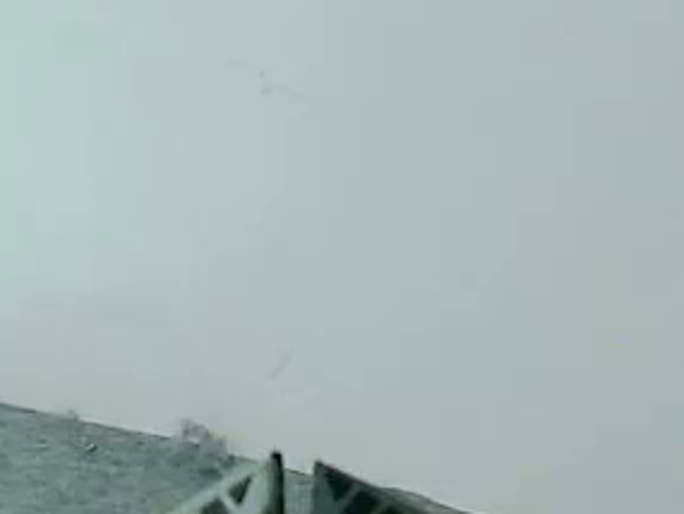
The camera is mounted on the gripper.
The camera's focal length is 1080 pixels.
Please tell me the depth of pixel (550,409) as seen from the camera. About 0.477 m.
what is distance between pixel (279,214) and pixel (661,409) About 0.190 m.
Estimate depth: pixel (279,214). About 0.489 m.
